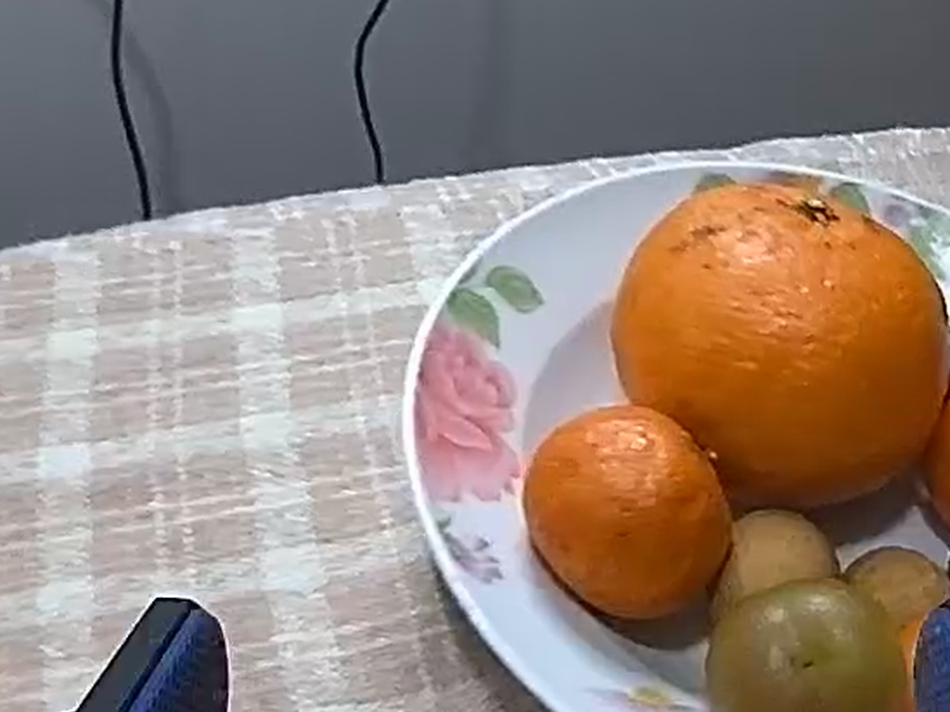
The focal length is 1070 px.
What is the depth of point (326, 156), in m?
0.509
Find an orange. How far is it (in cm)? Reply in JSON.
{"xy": [788, 328], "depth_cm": 19.9}
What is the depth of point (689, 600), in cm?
19.1
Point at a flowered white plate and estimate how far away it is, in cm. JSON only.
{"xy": [509, 352], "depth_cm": 23.5}
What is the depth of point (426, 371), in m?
0.215
